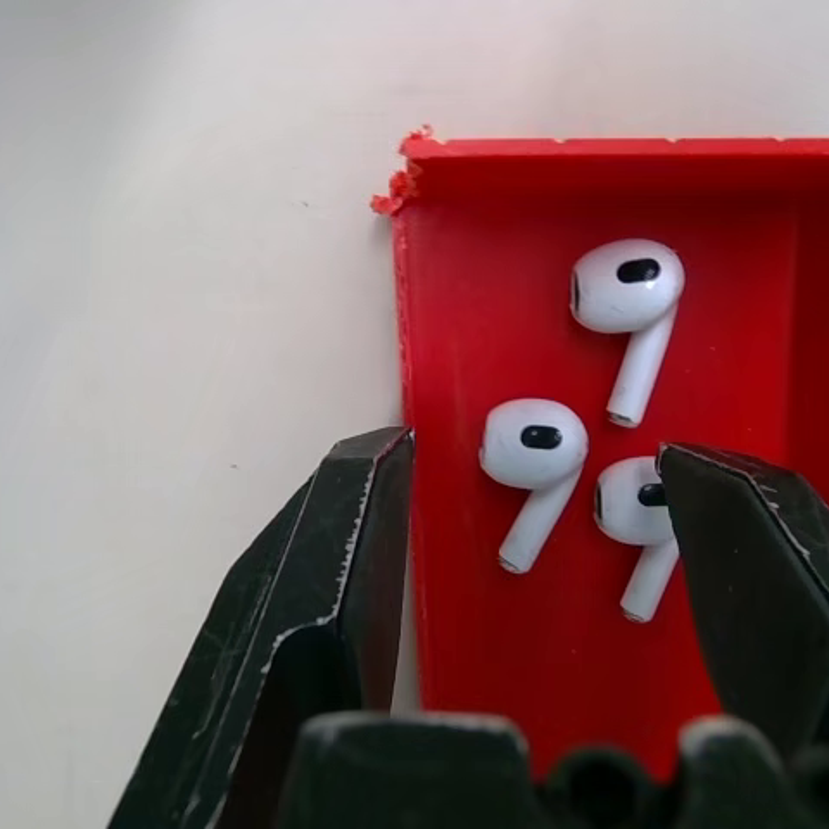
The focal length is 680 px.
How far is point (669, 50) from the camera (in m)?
0.113
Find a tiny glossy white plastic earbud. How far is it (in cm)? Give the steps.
Location: (627, 284)
Edges: (575, 317), (669, 341)
Size in the image = √((669 - 575)² + (341 - 317)²) = 97 px
Actual size ≈ 1.7 cm
Depth = focal length × actual size / size in the image = 680 × 1.7 / 97 = 11.9 cm
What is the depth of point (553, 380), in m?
0.118
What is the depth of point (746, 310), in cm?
11.9
